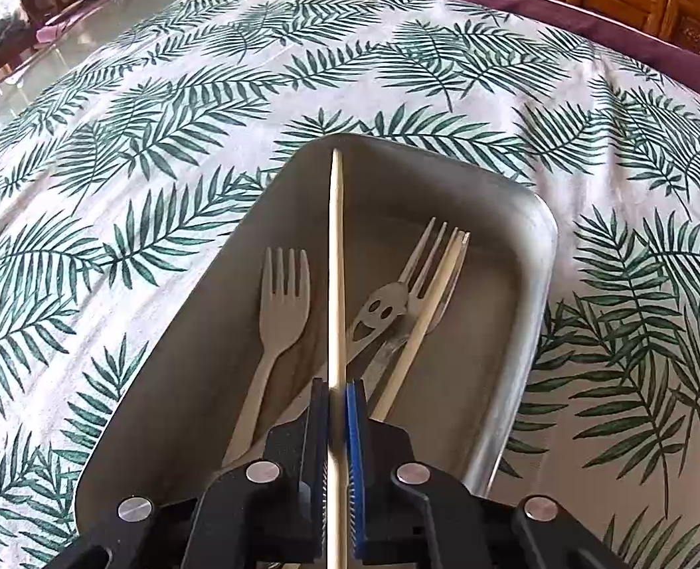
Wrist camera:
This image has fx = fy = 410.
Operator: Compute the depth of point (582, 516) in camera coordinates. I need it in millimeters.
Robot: ~140 millimeters
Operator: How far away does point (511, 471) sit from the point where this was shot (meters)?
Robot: ~0.154 meters
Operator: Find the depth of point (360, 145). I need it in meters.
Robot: ~0.187 meters
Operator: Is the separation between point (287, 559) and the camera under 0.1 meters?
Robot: Yes
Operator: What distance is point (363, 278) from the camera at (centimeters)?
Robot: ~20.3 centimeters
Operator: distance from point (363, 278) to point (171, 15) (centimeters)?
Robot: ~53.2 centimeters
